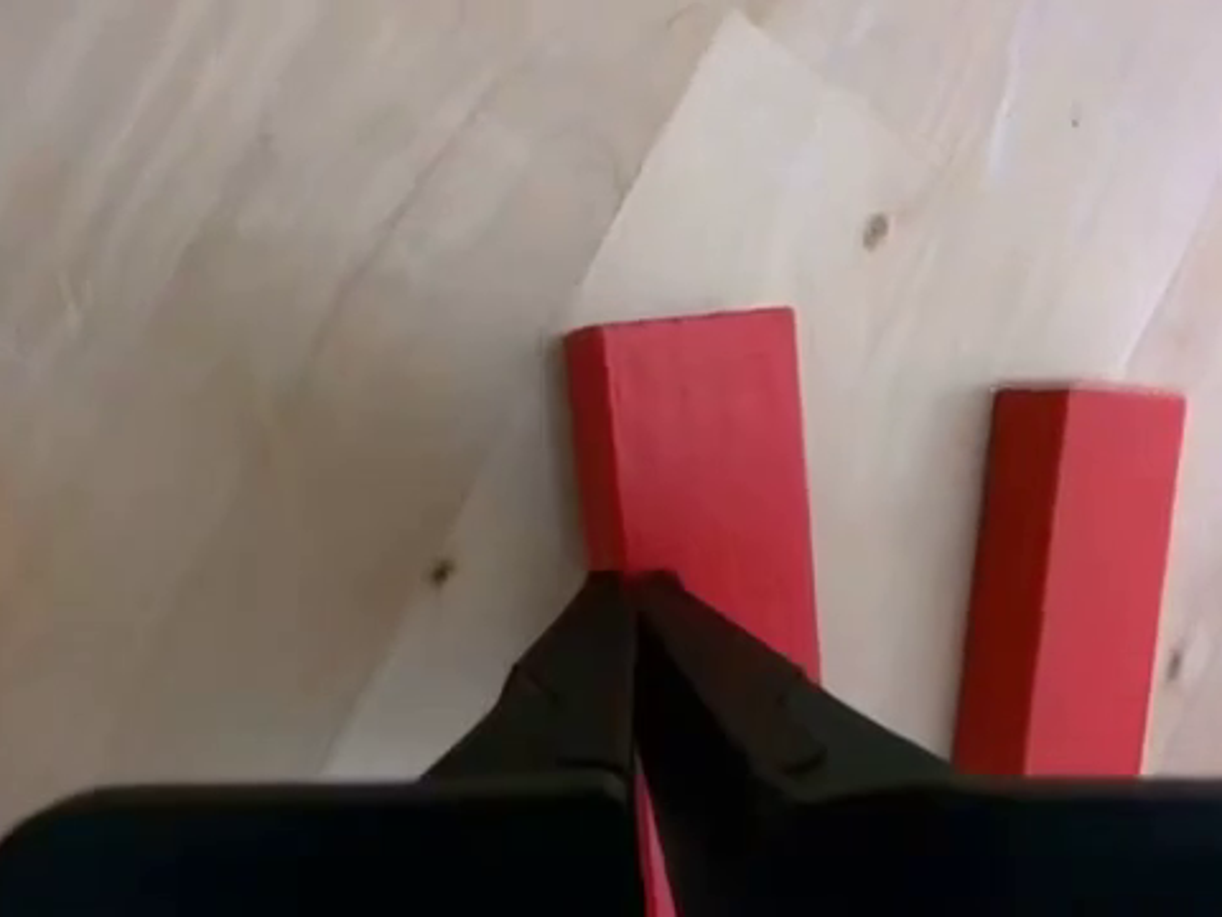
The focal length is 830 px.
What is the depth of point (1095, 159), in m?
0.112
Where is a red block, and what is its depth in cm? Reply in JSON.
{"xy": [1083, 441], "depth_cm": 11.1}
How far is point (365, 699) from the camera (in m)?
0.099
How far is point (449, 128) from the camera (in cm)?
9.2
